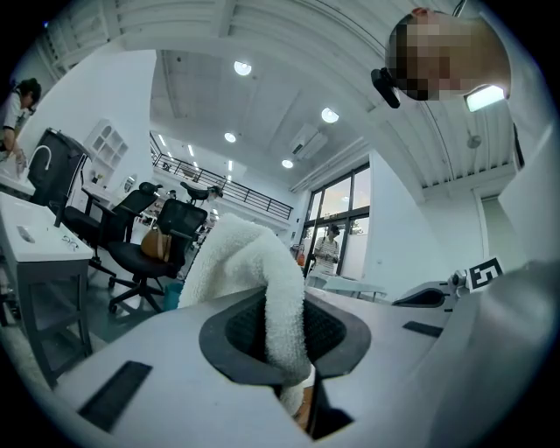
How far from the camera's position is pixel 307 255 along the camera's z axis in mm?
5195

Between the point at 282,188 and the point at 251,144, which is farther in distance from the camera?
the point at 282,188

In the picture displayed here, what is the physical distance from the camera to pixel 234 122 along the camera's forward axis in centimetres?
497.6

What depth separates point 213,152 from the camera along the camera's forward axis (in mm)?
6427

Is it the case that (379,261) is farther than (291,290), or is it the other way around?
(379,261)

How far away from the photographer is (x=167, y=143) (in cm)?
576.0

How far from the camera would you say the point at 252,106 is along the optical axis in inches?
166.17

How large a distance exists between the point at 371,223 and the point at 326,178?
10.994ft

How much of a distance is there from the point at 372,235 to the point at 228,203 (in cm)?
610.1

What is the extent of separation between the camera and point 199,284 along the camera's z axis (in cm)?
8.2

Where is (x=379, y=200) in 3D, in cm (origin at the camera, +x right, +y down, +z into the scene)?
(258.4, -58.1, 294.7)

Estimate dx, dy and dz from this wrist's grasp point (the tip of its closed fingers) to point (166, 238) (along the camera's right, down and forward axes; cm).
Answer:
(-100.0, 8.2, 83.3)

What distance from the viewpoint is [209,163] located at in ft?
23.653

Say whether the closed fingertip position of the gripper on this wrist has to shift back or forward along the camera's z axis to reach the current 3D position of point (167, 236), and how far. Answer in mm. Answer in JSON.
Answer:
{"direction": "forward", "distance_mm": 848}

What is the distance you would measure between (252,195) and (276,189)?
142.3 centimetres

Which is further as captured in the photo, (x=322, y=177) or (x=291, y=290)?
(x=322, y=177)

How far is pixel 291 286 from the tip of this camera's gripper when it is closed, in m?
0.040

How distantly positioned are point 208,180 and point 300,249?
18.987ft

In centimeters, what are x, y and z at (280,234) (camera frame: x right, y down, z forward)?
(1.7, 67.6, 742.2)

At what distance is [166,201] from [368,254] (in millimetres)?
3841

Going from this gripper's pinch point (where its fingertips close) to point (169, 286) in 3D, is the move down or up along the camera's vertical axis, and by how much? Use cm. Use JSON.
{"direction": "down", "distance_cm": 46.3}

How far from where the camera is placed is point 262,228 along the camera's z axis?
0.101m

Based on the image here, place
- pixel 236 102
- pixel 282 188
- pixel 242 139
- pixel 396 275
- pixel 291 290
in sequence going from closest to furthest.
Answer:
pixel 291 290 → pixel 396 275 → pixel 236 102 → pixel 242 139 → pixel 282 188

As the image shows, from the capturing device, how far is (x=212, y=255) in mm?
89

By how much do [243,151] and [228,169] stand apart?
1.737 metres

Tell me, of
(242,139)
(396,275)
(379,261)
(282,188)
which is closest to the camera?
(396,275)

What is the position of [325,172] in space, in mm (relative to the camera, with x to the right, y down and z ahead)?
(2102, -2357, 5782)
